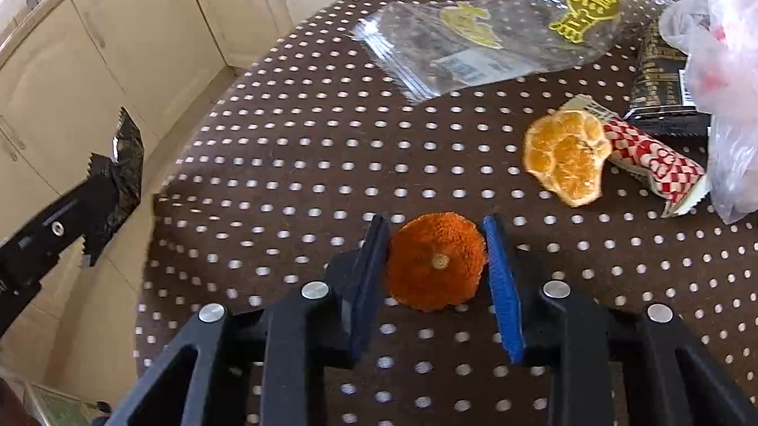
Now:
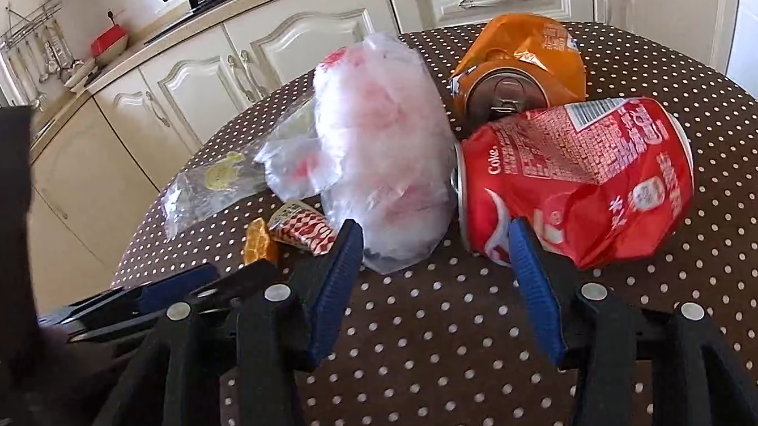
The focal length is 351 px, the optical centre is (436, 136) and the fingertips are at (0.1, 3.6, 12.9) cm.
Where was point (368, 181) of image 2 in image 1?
out of view
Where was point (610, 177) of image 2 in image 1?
out of view
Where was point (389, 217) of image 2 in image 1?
out of view
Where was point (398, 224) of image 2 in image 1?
out of view
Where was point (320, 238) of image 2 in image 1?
[666, 163]
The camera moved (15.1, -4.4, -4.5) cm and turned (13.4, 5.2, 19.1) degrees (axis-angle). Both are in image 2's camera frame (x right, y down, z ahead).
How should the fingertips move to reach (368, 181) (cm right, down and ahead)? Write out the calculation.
Match in image 1: out of view, so can't triangulate
Depth ≈ 14.9 cm
Right of the camera = (x − centre x) × depth / focal length = (368 − 436) × 14.9 / 351 = -2.9 cm
Down from the camera = (y − centre y) × depth / focal length = (181 − 136) × 14.9 / 351 = 1.9 cm
From the fingertips = (right, down, depth) − fingertips = (-2.9, 1.9, 14.9) − (0.1, 3.6, 12.9) = (-3.0, -1.7, 2.0) cm
Is that point where the fingertips would close? no
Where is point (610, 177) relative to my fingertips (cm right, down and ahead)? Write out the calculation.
Match in image 1: out of view, so can't triangulate
Depth ≈ 12.4 cm
Right of the camera ≈ 6.8 cm
Down from the camera ≈ 1.6 cm
From the fingertips = (right, down, depth) − fingertips = (6.8, 1.6, 12.4) − (0.1, 3.6, 12.9) = (6.7, -2.0, -0.5) cm
Is that point where the fingertips would close? no
